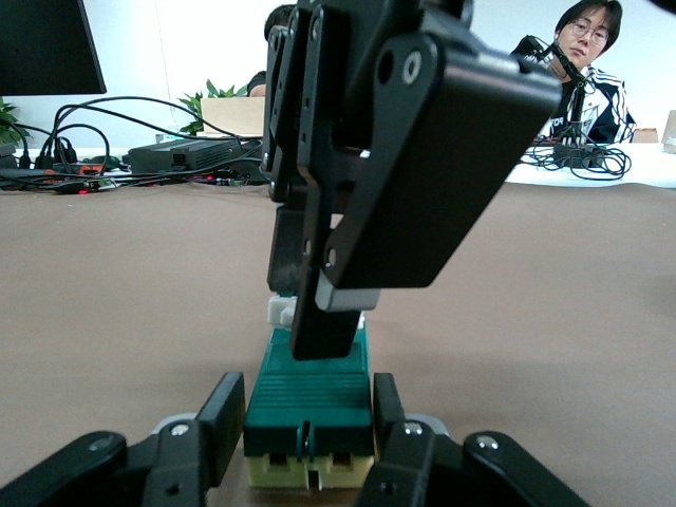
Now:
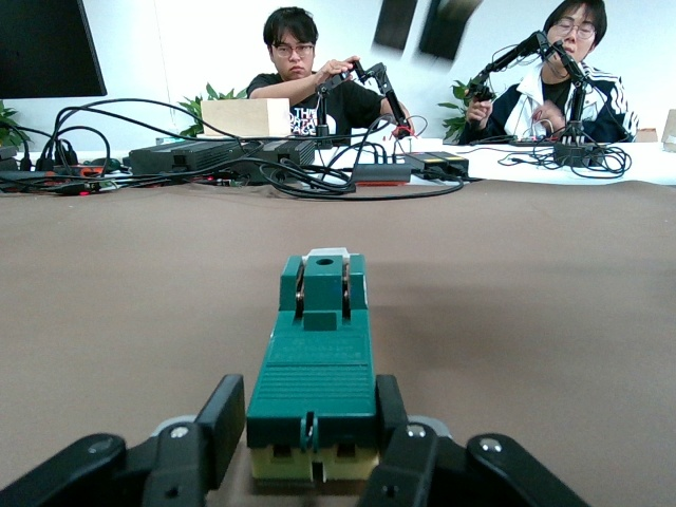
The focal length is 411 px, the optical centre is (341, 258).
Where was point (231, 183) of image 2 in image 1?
[231, 182]
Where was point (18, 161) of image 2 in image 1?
[17, 158]
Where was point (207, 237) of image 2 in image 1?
[206, 237]
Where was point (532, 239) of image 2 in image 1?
[531, 242]
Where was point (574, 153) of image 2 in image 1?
[573, 154]
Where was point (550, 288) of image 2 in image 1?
[548, 293]
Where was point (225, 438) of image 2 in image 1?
on the gripper
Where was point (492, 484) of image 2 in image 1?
on the gripper
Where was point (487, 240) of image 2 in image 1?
[485, 243]
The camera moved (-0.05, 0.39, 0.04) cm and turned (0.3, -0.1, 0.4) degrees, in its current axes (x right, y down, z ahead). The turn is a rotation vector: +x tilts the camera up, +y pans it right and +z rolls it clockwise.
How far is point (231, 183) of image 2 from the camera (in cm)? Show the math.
Match in image 1: (231, 182)
Lens distortion: small
Corrected for the turn = (231, 182) rotated by (-0.3, 0.1, -0.4) degrees = (231, 185)
Disparity in y = 185 - 183 = 2 px, too small to triangulate
Estimated depth: about 64.6 cm
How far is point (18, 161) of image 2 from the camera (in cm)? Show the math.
Match in image 1: (17, 158)
Lens distortion: small
Corrected for the turn = (17, 158) rotated by (-0.3, 0.1, -0.4) degrees = (18, 163)
Disparity in y = 163 - 161 = 2 px, too small to triangulate
Estimated depth: about 80.6 cm
